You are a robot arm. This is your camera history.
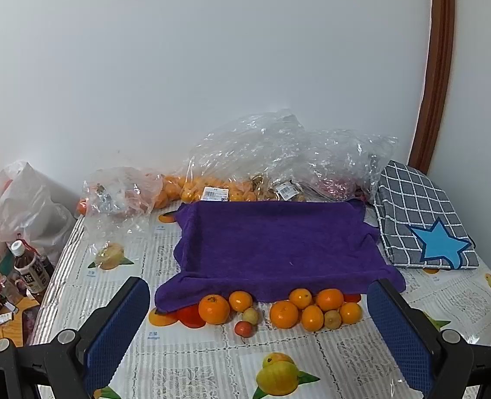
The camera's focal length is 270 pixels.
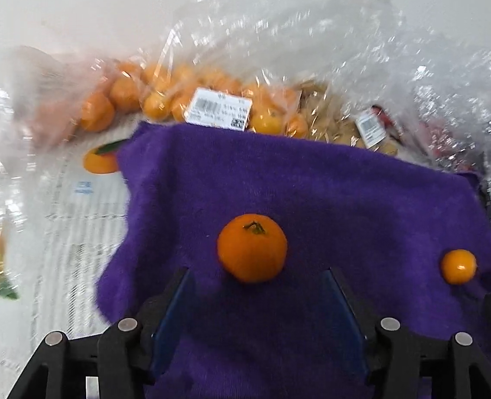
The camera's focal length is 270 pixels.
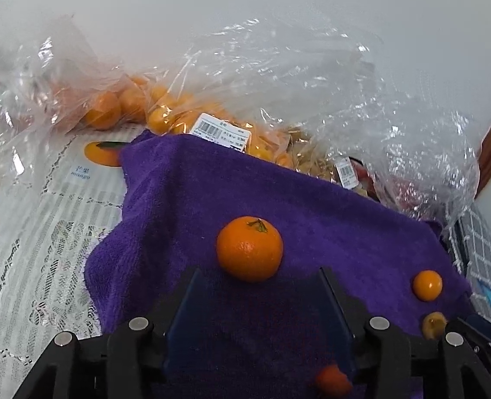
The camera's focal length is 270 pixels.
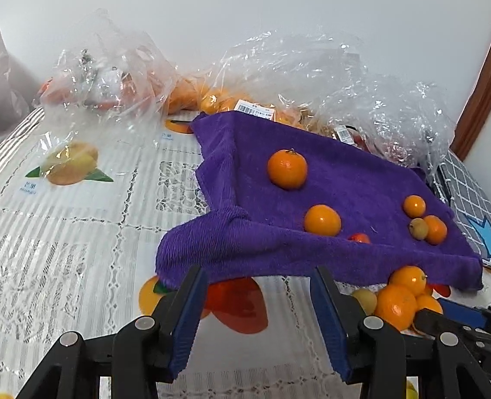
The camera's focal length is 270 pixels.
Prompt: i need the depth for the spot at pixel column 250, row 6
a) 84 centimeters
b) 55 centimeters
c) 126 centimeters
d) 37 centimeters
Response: d

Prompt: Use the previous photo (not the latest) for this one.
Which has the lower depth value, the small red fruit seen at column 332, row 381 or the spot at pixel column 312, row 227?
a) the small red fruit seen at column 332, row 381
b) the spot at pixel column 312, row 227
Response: a

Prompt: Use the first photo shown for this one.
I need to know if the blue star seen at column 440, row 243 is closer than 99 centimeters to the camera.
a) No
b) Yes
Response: b

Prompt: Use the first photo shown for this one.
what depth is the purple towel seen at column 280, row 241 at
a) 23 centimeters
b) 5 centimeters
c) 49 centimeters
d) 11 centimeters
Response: c

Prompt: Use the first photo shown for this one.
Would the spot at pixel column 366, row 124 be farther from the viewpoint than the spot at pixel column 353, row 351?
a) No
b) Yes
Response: b

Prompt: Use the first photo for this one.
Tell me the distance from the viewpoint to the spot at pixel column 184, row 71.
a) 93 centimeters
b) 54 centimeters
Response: b

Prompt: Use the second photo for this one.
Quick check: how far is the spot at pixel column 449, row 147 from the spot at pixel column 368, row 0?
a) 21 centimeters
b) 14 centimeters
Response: a

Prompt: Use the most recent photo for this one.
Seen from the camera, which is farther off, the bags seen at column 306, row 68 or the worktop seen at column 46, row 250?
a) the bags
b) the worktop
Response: a

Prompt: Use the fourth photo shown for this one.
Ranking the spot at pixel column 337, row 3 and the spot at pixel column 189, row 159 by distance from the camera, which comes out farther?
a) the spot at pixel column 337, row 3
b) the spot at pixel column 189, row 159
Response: a

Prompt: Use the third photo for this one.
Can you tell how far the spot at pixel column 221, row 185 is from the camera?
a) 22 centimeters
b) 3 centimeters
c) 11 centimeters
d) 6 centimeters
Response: a

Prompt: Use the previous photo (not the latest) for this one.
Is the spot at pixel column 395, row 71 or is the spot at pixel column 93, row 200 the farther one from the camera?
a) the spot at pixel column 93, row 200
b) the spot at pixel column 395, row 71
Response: b

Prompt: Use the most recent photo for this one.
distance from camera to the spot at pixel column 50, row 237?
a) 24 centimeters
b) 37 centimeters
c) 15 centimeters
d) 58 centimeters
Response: c

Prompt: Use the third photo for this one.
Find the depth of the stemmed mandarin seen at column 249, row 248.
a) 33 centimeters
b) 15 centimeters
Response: b

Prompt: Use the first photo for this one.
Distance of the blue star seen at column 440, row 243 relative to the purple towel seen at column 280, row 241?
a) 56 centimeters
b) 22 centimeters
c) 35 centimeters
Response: c

